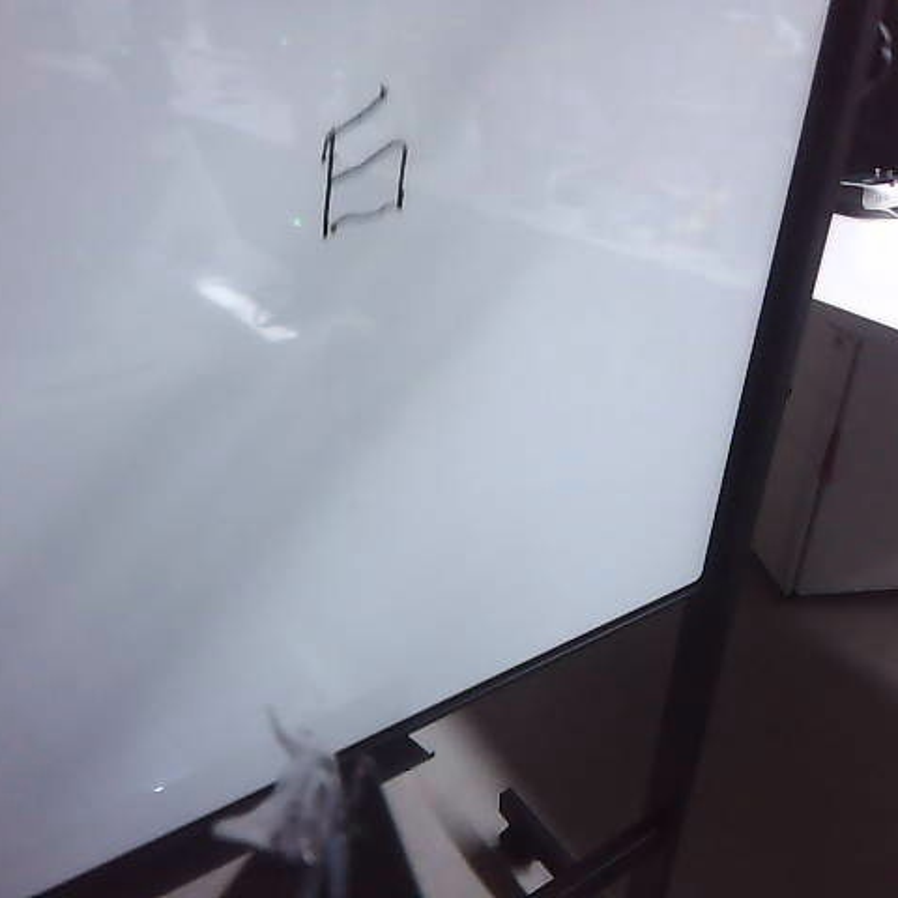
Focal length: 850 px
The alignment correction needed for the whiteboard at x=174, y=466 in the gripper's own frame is 4.6 inches to the left and 5.3 inches down.
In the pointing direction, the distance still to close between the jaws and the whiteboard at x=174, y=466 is 12.0 inches.
